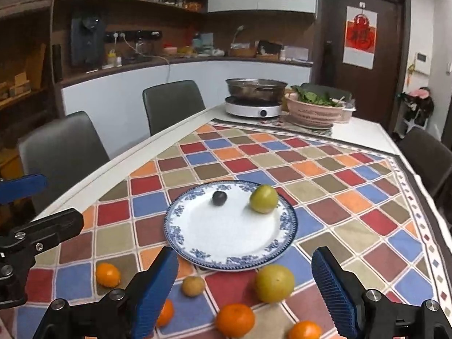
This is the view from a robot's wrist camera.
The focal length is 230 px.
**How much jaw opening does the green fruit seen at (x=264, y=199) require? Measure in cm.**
~4.9cm

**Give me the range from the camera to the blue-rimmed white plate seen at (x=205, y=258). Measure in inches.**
~11.5in

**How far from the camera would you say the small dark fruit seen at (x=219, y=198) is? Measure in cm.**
~39.7cm

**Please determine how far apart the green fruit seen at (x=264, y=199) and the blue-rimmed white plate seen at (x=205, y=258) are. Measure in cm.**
~13.8cm

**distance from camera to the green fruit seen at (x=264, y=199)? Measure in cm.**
~37.0cm

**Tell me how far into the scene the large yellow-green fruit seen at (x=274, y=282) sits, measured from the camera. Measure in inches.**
~9.1in

